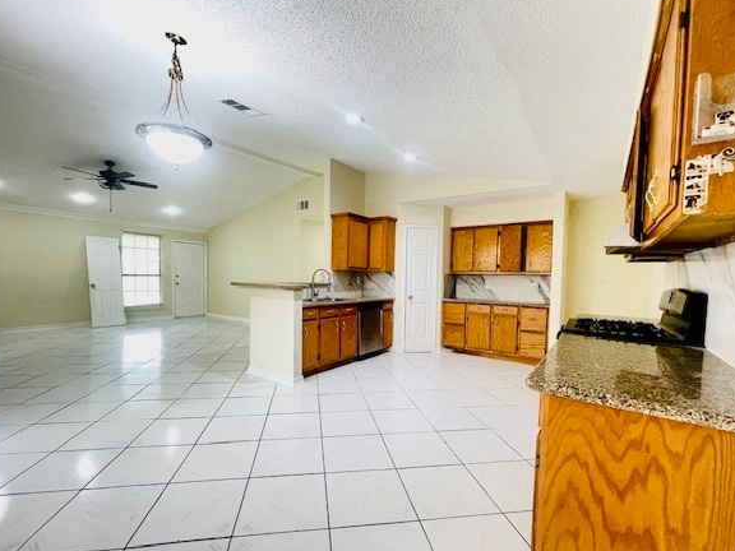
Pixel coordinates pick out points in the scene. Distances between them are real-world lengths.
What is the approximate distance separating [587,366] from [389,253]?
3.98 metres

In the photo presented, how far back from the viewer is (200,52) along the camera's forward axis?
2.29 m

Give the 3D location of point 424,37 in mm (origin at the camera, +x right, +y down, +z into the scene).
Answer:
(306, -1310, 1890)

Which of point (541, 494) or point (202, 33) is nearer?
point (541, 494)

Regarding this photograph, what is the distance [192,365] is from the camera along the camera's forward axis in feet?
13.6

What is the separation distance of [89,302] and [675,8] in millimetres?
9040

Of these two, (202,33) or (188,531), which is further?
(202,33)

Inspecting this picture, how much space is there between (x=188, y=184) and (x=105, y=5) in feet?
14.6

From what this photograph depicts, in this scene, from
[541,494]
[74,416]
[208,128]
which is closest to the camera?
[541,494]

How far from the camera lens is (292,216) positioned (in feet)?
22.6

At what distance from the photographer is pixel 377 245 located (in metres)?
5.09

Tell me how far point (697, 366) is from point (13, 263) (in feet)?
30.1

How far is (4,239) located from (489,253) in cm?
859

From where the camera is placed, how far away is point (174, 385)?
3.37m

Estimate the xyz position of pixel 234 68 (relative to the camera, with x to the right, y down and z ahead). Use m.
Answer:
(-0.99, -1.52, 2.45)

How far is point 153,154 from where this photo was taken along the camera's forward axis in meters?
4.84

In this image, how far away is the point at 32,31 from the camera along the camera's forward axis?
89.8 inches

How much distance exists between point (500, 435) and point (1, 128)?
253 inches

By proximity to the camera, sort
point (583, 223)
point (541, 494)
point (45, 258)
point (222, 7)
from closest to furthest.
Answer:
1. point (541, 494)
2. point (222, 7)
3. point (583, 223)
4. point (45, 258)

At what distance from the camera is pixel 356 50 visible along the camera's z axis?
80.9 inches

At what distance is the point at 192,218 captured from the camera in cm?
785

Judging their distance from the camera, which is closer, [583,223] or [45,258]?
[583,223]

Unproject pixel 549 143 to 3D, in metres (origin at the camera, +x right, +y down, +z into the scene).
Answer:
(1.46, -1.06, 2.77)
